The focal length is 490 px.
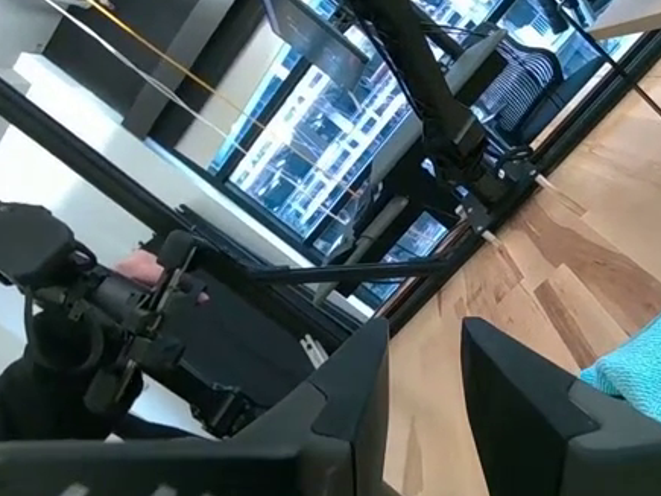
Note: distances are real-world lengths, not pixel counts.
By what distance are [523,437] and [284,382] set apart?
308.6 cm

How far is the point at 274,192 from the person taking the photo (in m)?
3.711

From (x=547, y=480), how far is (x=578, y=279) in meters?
0.442

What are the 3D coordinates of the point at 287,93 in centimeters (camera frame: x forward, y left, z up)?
(357.8, 29.4, 110.0)

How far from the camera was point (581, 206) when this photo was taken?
0.537m

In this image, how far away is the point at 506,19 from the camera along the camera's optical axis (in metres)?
3.338

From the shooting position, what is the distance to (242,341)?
3.037 metres

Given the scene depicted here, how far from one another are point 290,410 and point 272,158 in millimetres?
3687

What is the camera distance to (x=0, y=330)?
2.957 m

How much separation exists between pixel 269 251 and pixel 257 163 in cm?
65.0

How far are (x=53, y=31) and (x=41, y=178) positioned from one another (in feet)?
3.416

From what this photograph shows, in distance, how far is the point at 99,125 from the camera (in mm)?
3680

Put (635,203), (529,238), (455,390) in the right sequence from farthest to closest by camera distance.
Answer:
1. (529,238)
2. (455,390)
3. (635,203)

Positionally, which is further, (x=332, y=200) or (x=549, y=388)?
(x=332, y=200)

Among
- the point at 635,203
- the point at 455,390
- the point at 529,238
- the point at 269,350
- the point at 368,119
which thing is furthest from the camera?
the point at 368,119

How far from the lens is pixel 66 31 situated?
3.609 metres

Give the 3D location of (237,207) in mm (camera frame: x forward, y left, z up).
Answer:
(3701, 666, 293)

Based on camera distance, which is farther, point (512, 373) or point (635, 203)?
point (635, 203)

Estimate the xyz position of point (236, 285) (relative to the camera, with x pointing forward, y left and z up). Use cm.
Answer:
(78.8, 14.4, -5.8)

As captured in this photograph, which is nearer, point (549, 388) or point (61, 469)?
point (61, 469)

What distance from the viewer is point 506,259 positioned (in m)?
0.619

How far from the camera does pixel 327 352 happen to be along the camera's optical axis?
81.9cm

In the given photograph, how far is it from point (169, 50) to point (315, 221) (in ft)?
5.103
